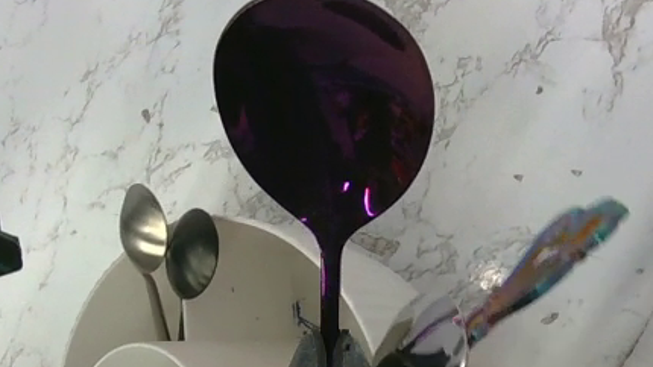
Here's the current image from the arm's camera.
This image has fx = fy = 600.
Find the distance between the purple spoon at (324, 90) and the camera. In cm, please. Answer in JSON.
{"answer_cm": 10.7}
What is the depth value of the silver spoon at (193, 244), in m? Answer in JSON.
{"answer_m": 0.204}
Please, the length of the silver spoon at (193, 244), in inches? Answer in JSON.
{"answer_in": 1.2}
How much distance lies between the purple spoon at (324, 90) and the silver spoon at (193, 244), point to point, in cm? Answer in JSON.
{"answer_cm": 11.0}
